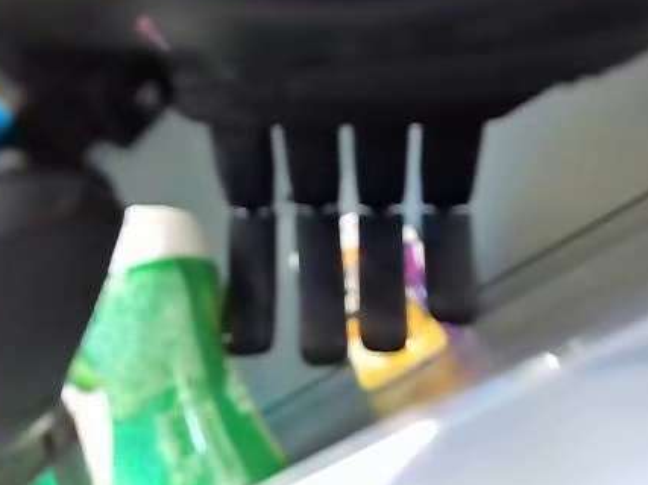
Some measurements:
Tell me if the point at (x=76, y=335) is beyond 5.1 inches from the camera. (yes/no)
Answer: No
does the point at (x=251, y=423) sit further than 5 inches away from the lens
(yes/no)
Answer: No
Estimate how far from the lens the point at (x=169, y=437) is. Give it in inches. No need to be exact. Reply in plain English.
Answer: Measured from the camera, the point at (x=169, y=437) is 4 inches away.
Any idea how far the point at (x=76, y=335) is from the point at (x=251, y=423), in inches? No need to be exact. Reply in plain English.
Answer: In the real scene, the point at (x=76, y=335) and the point at (x=251, y=423) are separated by 2 inches, point to point.
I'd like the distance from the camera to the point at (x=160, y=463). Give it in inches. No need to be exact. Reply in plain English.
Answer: The camera sees the point at (x=160, y=463) at a depth of 4 inches.
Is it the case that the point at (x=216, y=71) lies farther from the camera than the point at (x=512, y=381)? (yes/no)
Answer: Yes
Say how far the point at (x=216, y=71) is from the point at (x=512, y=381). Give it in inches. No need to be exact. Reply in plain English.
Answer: The real-world distance between the point at (x=216, y=71) and the point at (x=512, y=381) is approximately 2 inches.
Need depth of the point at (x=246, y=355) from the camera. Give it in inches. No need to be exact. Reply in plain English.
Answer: The image puts the point at (x=246, y=355) at a depth of 4 inches.
